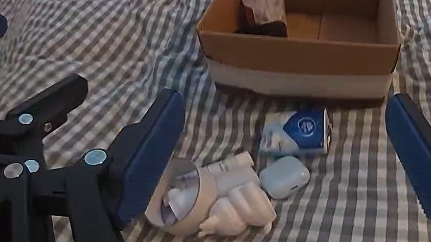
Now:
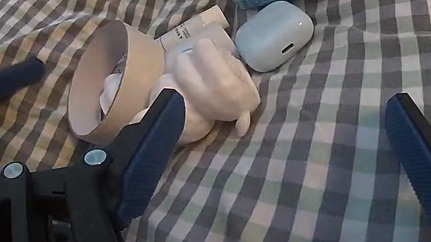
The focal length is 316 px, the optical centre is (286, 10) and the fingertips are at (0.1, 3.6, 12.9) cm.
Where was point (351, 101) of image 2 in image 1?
[328, 221]
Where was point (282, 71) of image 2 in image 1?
[289, 200]
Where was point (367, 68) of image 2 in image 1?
[338, 204]
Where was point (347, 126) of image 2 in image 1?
[325, 233]
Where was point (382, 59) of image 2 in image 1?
[346, 201]
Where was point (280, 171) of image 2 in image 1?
out of view
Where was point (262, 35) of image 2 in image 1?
[279, 178]
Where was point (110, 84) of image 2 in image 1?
[176, 197]
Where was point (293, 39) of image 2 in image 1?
[297, 182]
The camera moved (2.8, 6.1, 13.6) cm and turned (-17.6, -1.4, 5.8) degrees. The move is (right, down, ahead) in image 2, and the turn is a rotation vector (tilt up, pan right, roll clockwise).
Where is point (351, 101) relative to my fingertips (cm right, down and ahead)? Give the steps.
Same point in image 1: (328, 221)
Lens distortion: too large to triangulate
Depth by eye ≈ 13.5 cm
Right of the camera ≈ 2.9 cm
Down from the camera ≈ 4.1 cm
Offset = (right, down, depth) − fingertips = (2.9, 4.1, 13.5) − (0.1, 3.6, 12.9) = (2.8, 0.5, 0.6) cm
Would the fingertips close on that exact spot? maybe
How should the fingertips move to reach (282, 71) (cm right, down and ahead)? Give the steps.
Same point in image 1: (289, 200)
Lens distortion: too large to triangulate
Depth by eye ≈ 18.1 cm
Right of the camera = (x − centre x) × depth / focal length = (282 − 286) × 18.1 / 316 = -0.2 cm
Down from the camera = (y − centre y) × depth / focal length = (71 − 10) × 18.1 / 316 = 3.5 cm
Offset = (right, down, depth) − fingertips = (-0.2, 3.5, 18.1) − (0.1, 3.6, 12.9) = (-0.3, -0.1, 5.2) cm
Would the fingertips close on that exact spot? no
